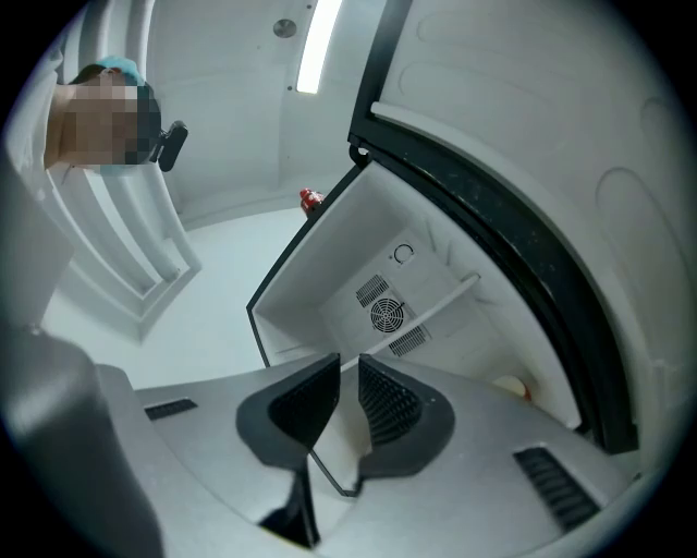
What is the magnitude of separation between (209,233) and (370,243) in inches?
60.08

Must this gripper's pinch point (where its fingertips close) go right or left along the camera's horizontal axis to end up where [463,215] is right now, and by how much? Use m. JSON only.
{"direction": "right", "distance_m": 0.098}

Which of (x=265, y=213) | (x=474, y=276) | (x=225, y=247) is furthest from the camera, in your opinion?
(x=265, y=213)

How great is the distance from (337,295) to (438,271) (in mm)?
268

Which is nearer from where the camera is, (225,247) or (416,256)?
(416,256)

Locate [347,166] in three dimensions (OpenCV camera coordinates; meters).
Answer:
(-0.020, -1.732, 2.296)

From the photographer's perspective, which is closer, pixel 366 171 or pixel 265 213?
pixel 366 171

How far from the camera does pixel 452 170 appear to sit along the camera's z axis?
95 millimetres

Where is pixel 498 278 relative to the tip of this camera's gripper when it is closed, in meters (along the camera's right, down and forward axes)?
(0.144, -0.051, 0.014)

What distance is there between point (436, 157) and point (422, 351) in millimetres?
349

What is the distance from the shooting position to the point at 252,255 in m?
1.097

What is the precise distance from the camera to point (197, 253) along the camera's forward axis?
1014 millimetres

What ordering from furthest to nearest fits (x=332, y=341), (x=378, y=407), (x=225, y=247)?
(x=225, y=247) → (x=332, y=341) → (x=378, y=407)

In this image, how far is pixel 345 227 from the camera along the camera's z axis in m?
0.274

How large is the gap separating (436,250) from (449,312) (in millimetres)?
132

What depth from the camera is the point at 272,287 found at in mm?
298

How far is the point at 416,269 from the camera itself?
0.349 metres

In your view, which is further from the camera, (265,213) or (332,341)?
(265,213)

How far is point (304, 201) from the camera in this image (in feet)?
1.082

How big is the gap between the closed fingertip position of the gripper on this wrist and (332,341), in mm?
351

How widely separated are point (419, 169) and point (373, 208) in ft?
0.511

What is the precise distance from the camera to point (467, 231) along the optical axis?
5.21 inches

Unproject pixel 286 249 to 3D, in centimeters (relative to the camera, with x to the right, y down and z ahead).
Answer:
(-10.9, -4.9, 27.6)

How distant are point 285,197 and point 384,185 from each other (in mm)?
2049

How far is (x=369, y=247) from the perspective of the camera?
14.61 inches

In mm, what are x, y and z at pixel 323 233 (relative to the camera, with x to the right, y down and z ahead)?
(-41, -70, 261)

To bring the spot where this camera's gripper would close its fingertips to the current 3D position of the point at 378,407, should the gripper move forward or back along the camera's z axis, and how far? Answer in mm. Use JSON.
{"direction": "back", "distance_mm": 27}
